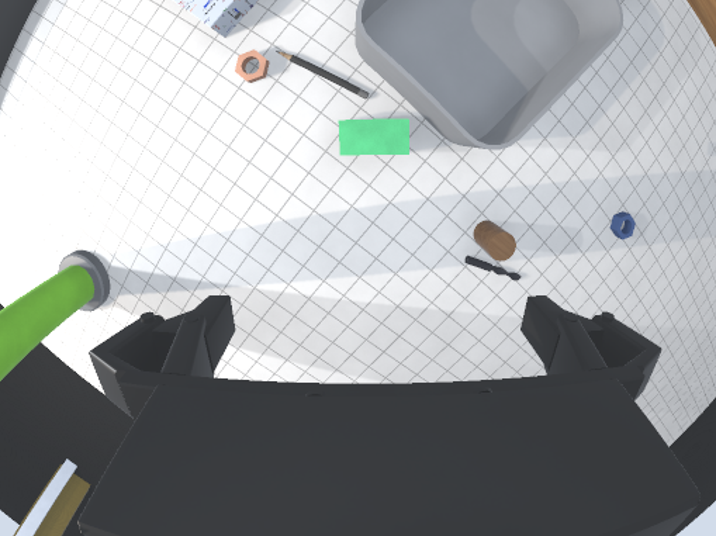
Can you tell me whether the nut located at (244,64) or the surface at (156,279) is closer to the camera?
The closer one is the nut located at (244,64).
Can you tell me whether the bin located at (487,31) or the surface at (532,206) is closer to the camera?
The closer one is the bin located at (487,31).
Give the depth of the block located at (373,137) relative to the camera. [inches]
I'd estimate 14.4 inches.
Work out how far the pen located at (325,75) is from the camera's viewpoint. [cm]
About 36.9 centimetres.
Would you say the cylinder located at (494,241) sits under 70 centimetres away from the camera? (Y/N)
Y
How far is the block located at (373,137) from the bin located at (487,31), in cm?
About 19.1 centimetres apart.
